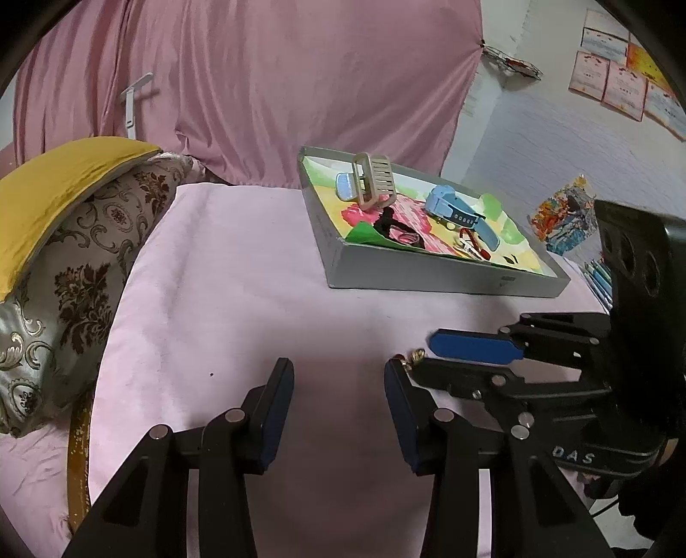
Q1. Depth estimate for the spot at (347, 240), please. Measure in centimetres. Round it.
A1. 15

Q2. Quick check: how far is the spot at (192, 433) from the spot at (245, 181), in centimetres? Round it.
A2. 121

Q3. depth check: the spot at (481, 264) vs the spot at (390, 507), which is farther
A3. spot at (481, 264)

Q4. Straight-line distance, the spot at (481, 264) to the spot at (464, 307), in centimetres? Round it.
A4. 4

